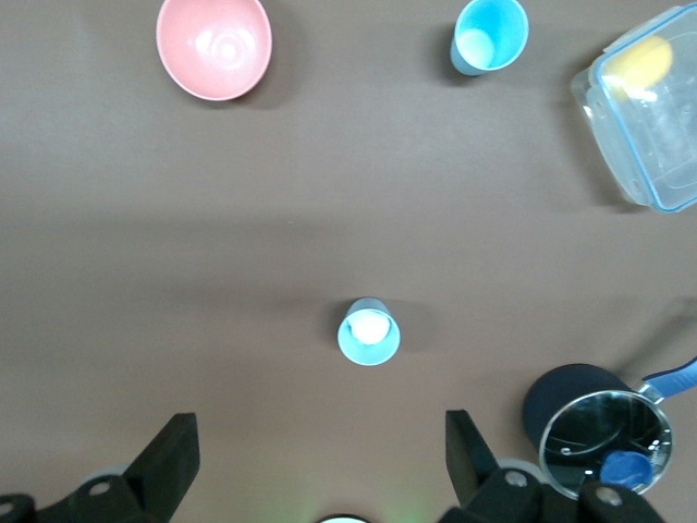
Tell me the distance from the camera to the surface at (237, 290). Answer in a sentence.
The surface at (237, 290) appears at a camera distance of 611 millimeters.
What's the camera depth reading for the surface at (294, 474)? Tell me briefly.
The depth of the surface at (294, 474) is 679 millimeters.
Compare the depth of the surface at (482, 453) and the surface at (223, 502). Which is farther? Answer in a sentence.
Between the surface at (482, 453) and the surface at (223, 502), the greater distance from the camera belongs to the surface at (223, 502).
